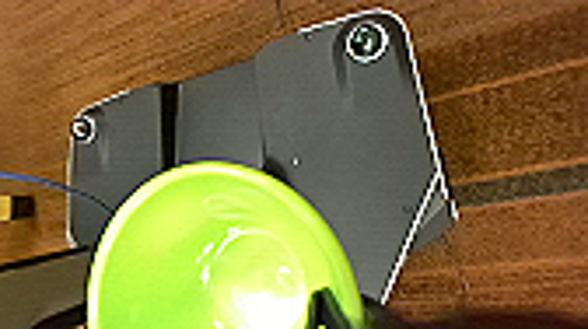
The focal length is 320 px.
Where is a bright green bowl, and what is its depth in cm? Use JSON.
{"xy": [222, 257], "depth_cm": 17.1}
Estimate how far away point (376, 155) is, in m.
0.412
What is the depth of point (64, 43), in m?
0.920
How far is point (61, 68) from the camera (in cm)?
94.3
